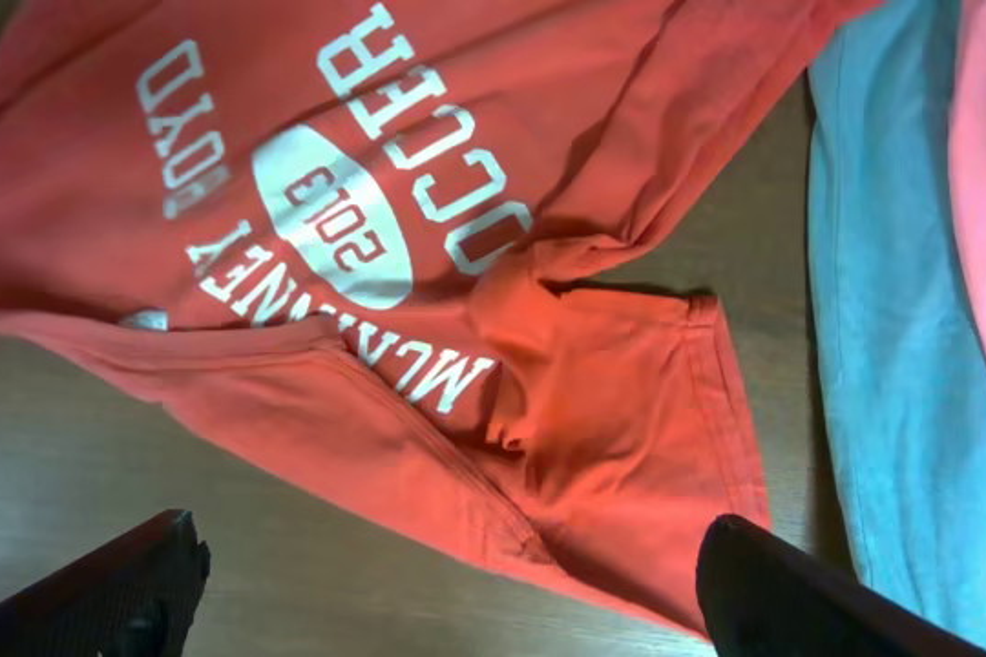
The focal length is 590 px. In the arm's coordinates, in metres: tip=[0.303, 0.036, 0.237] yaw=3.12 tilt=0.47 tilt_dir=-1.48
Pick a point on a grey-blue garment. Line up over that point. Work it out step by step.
Grey-blue garment: pixel (919, 426)
Where the gripper would land: (474, 404)
Offset right in the image ≈ 0.235 m
Offset up in the image ≈ -0.007 m
Image right, in the arm's axes = (cos(yaw), sin(yaw)) = (cos(3.12), sin(3.12)) = (-1.000, 0.022)
Image up, in the arm's axes = (-sin(yaw), cos(yaw)) = (-0.022, -1.000)
Move = offset right · image right + offset up · image up = 0.235 · (-1.000, 0.022) + (-0.007) · (-0.022, -1.000) = (-0.235, 0.012) m
New position = tip + move = (0.303, 0.036) + (-0.235, 0.012) = (0.068, 0.048) m
Length of the move = √((-0.235)² + 0.012²) = 0.235 m
Already lined up (within 0.02 m)? 0.235 ≥ 0.02, so no
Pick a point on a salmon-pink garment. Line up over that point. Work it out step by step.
Salmon-pink garment: pixel (245, 179)
Where the gripper would land: (474, 404)
Offset right in the image ≈ -0.138 m
Offset up in the image ≈ 0.131 m
Image right, in the arm's axes = (cos(yaw), sin(yaw)) = (cos(3.12), sin(3.12)) = (-1.000, 0.022)
Image up, in the arm's axes = (-sin(yaw), cos(yaw)) = (-0.022, -1.000)
Move = offset right · image right + offset up · image up = -0.138 · (-1.000, 0.022) + 0.131 · (-0.022, -1.000) = (0.135, -0.134) m
New position = tip + move = (0.303, 0.036) + (0.135, -0.134) = (0.438, -0.098) m
Length of the move = √(0.135² + (-0.134)²) = 0.190 m
Already lined up (within 0.02 m)? 0.190 ≥ 0.02, so no
